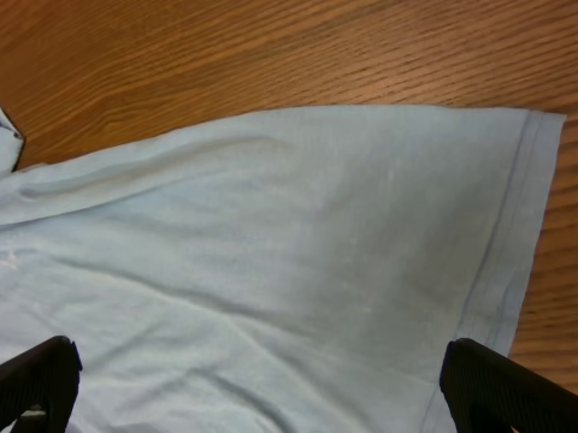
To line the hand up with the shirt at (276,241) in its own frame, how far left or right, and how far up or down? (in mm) right by 10 millimetres, down by 54 millimetres
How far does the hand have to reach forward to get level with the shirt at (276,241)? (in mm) roughly 160 millimetres
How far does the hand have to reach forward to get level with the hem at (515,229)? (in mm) roughly 117 millimetres
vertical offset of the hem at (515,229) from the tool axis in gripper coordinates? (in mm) down by 23 millimetres
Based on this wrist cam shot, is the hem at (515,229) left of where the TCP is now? no
